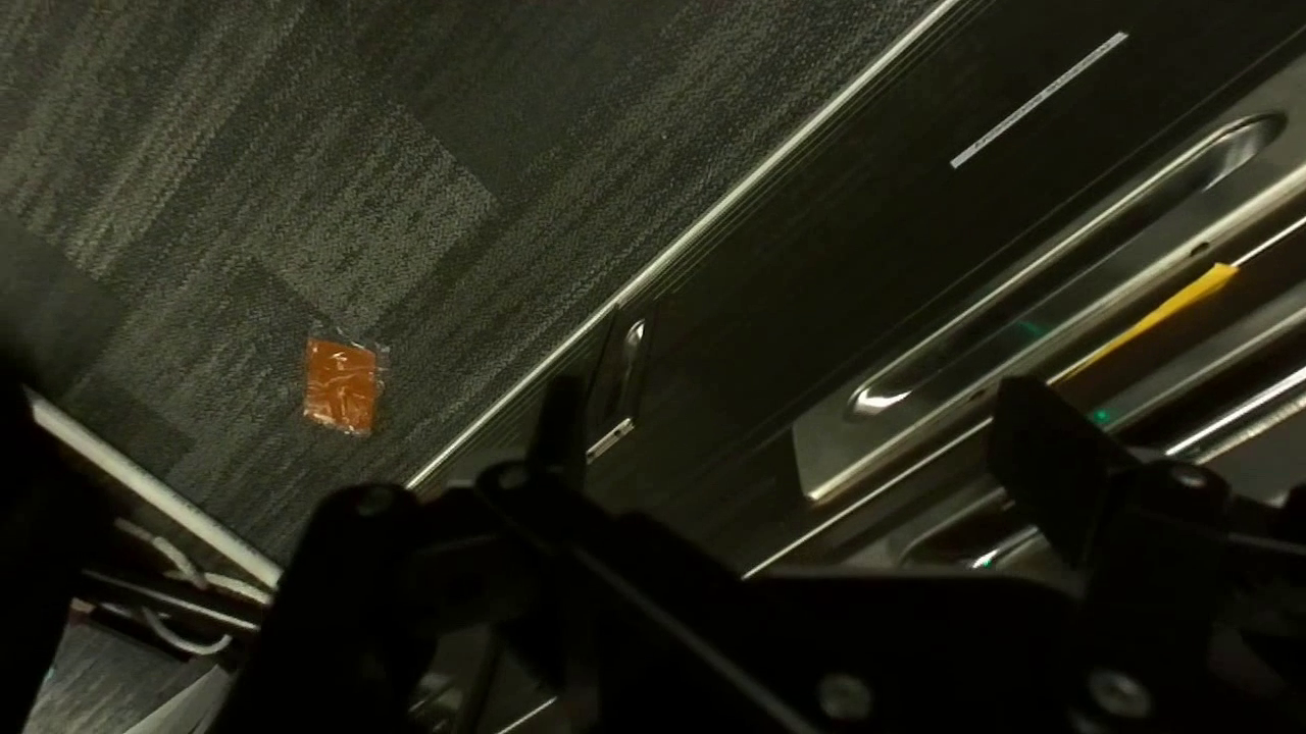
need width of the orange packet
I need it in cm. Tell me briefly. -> 11.4 cm or so.
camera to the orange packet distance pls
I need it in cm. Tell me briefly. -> It's roughly 115.7 cm from the lens.
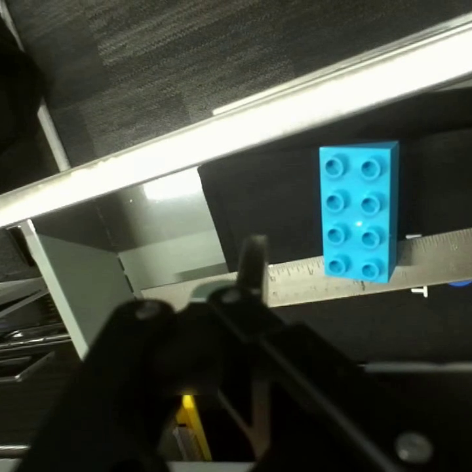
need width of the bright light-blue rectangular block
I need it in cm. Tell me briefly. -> 3.6 cm or so.
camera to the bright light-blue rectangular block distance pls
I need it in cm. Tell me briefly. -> It's roughly 22.6 cm from the lens.
